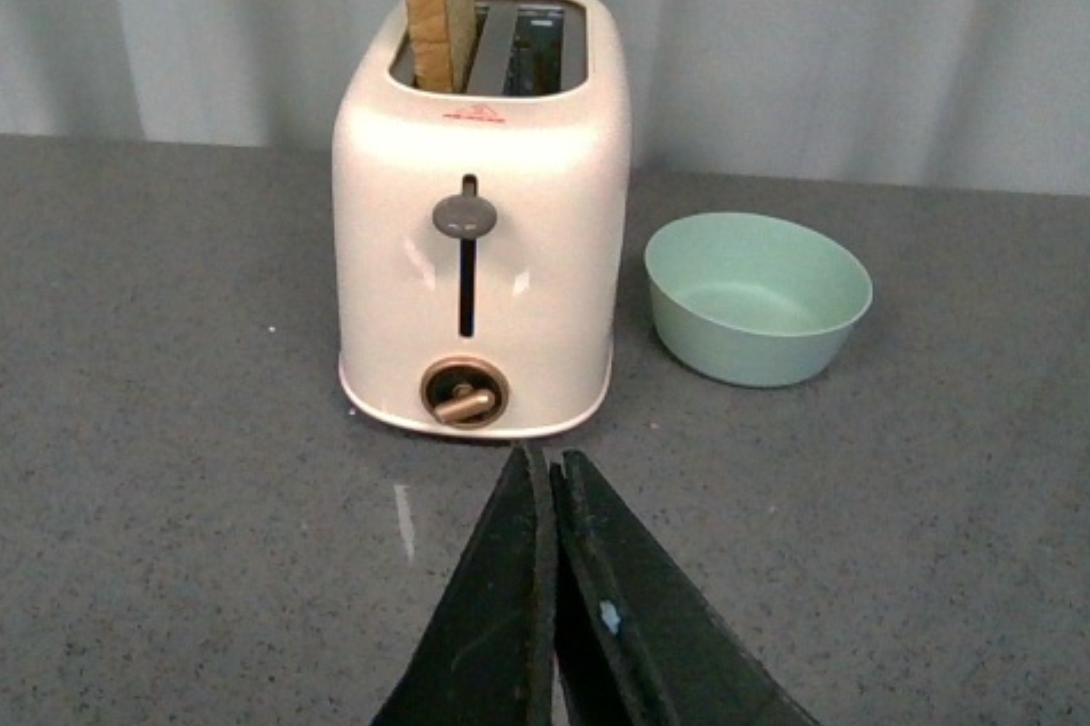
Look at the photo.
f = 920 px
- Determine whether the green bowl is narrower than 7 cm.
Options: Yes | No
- No
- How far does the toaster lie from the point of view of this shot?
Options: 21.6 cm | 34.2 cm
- 34.2 cm
